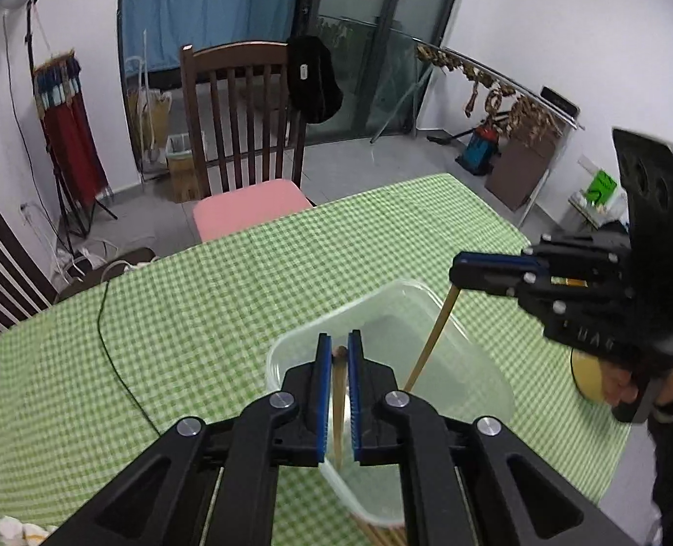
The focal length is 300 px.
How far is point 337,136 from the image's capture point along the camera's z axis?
2.190m

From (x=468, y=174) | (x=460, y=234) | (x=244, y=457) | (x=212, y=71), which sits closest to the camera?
(x=244, y=457)

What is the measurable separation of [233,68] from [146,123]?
134.0 centimetres

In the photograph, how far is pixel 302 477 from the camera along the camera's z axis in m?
0.275

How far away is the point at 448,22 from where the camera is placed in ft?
5.506

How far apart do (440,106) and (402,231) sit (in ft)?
8.243

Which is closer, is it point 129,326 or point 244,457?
point 244,457

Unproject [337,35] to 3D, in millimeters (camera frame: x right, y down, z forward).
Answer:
(5, -1576, 1534)

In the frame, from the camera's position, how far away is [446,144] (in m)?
2.595

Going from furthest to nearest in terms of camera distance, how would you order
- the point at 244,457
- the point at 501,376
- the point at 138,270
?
the point at 138,270
the point at 501,376
the point at 244,457

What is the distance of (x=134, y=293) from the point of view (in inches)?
14.54

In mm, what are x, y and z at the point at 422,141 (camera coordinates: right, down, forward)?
(799, -1228, 2525)

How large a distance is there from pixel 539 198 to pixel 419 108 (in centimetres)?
134.3

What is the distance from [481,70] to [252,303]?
2.181 metres

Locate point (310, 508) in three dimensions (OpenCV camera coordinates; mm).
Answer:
(-28, 259, 253)

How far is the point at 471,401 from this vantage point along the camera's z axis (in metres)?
0.224

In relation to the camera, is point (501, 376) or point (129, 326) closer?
point (501, 376)

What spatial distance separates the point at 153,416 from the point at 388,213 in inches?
20.48

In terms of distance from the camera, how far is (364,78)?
189.9 centimetres

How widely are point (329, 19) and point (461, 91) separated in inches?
56.11

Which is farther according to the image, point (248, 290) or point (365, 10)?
point (365, 10)

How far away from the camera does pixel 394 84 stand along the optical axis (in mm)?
2077

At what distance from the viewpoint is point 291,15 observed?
6.353 ft
